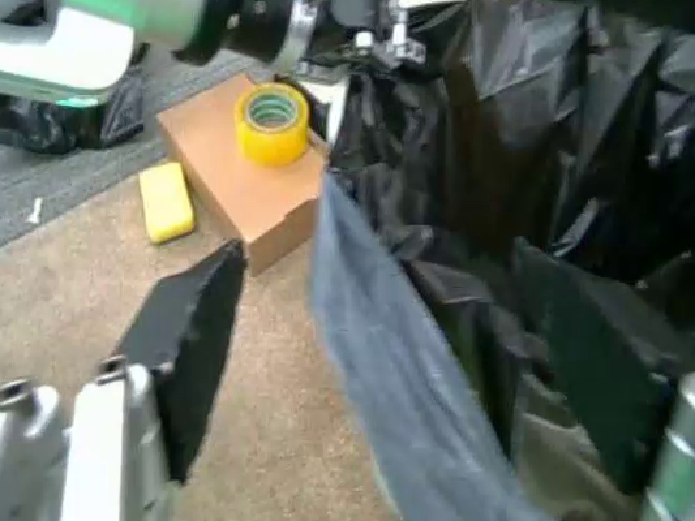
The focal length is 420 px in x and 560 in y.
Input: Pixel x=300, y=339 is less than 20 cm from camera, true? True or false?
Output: False.
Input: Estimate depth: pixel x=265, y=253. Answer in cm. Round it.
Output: 63 cm.
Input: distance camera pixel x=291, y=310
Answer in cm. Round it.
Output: 61 cm.
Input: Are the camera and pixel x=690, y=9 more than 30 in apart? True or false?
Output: False.
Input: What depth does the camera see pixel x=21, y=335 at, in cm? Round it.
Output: 54 cm.
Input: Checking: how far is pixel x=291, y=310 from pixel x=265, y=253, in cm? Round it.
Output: 8 cm.
